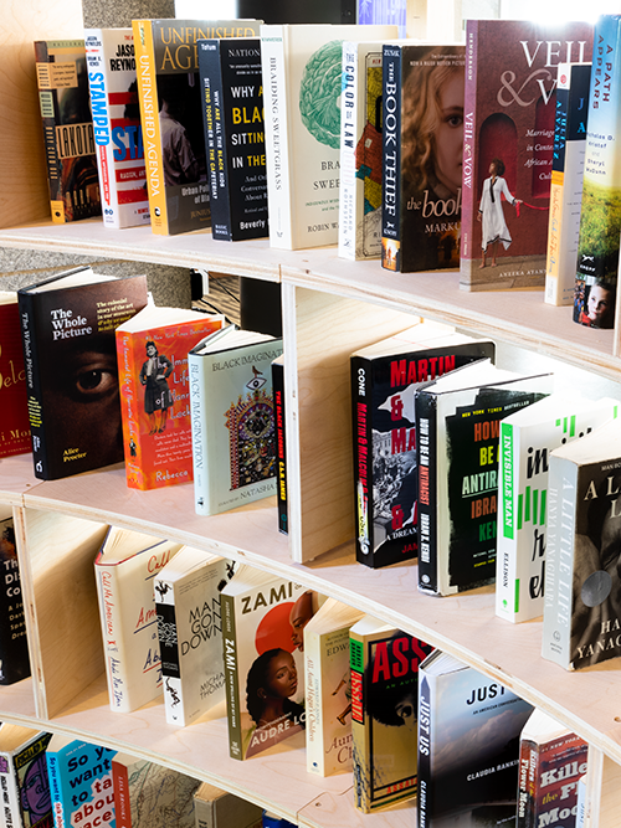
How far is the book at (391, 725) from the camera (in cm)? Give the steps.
Edges: (369, 615), (374, 810)
True span: about 26.5 cm
Span in pixels = sqrt((374 - 369)^2 + (810 - 615)^2) = 195 px
Focal length: about 990 px
Distance = focal length * true span / span in pixels = 990 * 26.5 / 195 = 134.5 cm
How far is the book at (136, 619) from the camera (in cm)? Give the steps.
Edges: (141, 533), (115, 711)
True span: about 28.4 cm
Span in pixels = sqrt((141 - 115)^2 + (711 - 533)^2) = 180 px
Distance = focal length * true span / span in pixels = 990 * 28.4 / 180 = 156.2 cm
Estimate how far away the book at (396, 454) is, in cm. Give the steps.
Edges: (451, 328), (357, 560)
True span: about 31.8 cm
Span in pixels = sqrt((451 - 357)^2 + (560 - 328)^2) = 250 px
Distance = focal length * true span / span in pixels = 990 * 31.8 / 250 = 125.9 cm
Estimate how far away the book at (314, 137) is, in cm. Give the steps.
Edges: (329, 23), (329, 244)
True span: about 26.4 cm
Span in pixels = 244 - 23 = 221 px
Distance = focal length * true span / span in pixels = 990 * 26.4 / 221 = 118.3 cm
